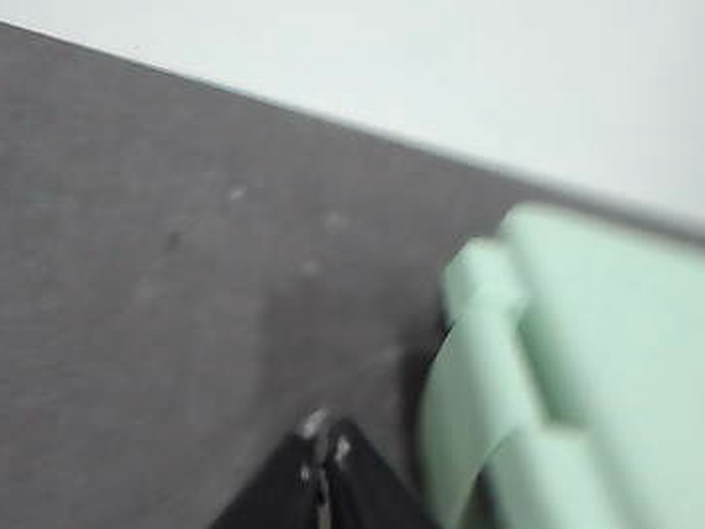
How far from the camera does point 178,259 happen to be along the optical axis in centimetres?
46.0

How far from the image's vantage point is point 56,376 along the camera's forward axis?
0.35m

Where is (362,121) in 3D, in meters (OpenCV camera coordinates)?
(0.008, -0.119, 0.739)

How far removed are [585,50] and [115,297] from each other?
18.40 inches

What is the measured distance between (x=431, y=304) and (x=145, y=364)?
0.18m

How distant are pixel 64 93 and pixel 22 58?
0.06 m

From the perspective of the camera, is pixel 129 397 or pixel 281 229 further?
pixel 281 229

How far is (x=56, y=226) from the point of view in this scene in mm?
450

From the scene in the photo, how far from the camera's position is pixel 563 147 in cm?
76.0

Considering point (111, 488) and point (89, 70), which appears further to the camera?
point (89, 70)

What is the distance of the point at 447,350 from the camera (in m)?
0.36

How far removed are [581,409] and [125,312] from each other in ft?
0.69

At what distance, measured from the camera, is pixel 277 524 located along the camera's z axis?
9.1 cm

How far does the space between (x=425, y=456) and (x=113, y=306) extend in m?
0.15

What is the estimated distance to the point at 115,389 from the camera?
35.5 cm

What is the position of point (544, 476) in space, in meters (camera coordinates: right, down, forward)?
(0.055, 0.061, 0.263)

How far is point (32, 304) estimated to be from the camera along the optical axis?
0.39 m

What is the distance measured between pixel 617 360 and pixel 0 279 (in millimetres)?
262

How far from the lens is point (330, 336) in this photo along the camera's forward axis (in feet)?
1.45

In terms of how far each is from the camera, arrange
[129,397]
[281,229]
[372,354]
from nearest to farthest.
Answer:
[129,397]
[372,354]
[281,229]

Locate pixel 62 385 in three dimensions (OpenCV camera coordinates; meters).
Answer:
(-0.113, 0.047, 0.348)

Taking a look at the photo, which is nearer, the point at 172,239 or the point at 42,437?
the point at 42,437

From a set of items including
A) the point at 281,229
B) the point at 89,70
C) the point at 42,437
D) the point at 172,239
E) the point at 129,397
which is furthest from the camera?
the point at 89,70
